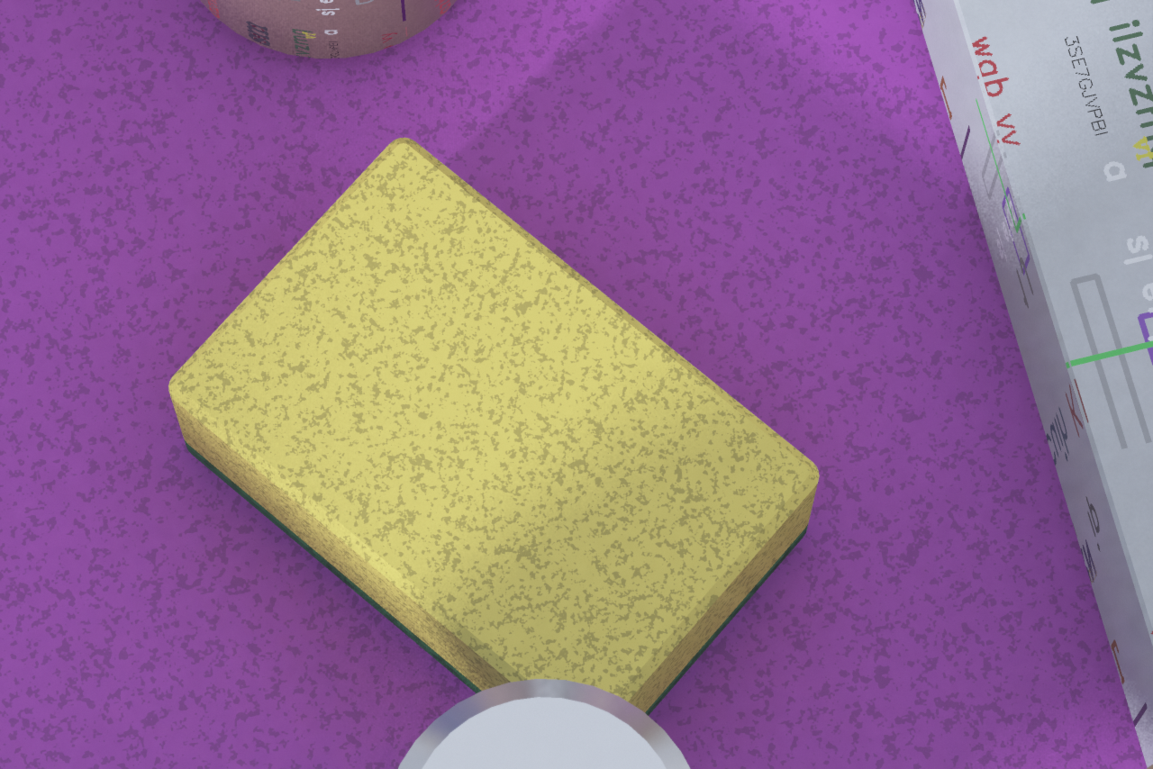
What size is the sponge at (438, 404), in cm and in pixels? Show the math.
Actual span ≈ 11.3 cm
Edge pixels: (275, 267), (715, 637)
Apparent span = √((715 − 275)² + (637 − 267)²) = 575 px
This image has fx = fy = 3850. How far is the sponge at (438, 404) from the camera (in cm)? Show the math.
Depth = focal length × actual span / apparent span = 3850 × 11.3 / 575 = 75.7 cm
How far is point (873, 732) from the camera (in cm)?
76.2
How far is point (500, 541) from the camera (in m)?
0.732
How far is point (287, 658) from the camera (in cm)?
76.5
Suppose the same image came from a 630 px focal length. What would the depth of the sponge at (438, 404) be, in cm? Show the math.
Depth = focal length × actual span / apparent span = 630 × 11.3 / 575 = 12.4 cm
